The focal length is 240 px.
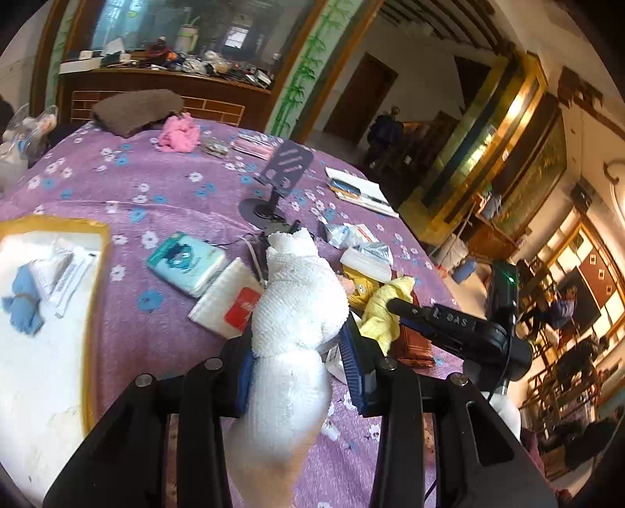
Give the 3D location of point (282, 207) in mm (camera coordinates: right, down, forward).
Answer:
(-33, -87, 420)

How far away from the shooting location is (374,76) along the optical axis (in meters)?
3.52

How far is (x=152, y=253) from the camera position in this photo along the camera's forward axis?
24.1 cm

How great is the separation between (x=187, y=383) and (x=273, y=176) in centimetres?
32.2

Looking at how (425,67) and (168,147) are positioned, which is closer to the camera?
(168,147)

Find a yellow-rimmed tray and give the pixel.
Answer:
[96,313]

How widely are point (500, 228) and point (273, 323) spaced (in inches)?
144.33

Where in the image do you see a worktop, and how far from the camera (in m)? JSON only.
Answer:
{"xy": [129, 188], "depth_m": 0.288}

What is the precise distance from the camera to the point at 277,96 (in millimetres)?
1020

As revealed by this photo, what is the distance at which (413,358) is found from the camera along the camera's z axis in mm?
277

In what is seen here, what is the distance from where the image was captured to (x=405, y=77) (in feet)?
11.27

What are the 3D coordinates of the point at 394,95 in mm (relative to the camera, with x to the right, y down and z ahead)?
(1855, -3214, 3744)

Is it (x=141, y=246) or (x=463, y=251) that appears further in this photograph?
(x=463, y=251)

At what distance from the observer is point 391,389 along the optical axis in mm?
65

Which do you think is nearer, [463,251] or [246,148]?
[246,148]

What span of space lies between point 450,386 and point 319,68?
1.48 m

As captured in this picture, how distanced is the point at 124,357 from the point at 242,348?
153 mm

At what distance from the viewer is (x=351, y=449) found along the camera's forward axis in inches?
6.87

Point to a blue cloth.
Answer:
(22, 301)

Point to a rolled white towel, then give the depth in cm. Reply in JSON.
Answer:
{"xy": [297, 313], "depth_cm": 10.4}

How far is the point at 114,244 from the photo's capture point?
22.1cm
